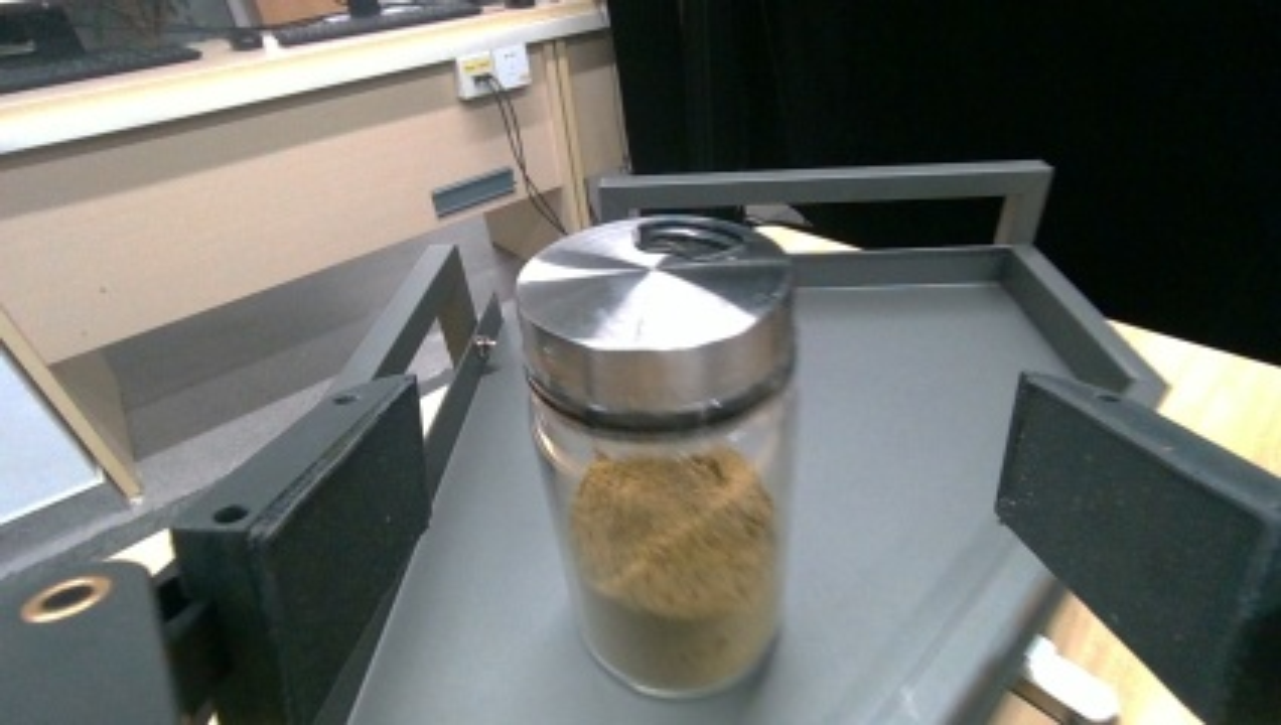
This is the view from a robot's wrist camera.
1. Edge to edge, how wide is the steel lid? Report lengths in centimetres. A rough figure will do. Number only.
5
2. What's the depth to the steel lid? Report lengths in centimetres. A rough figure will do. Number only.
13
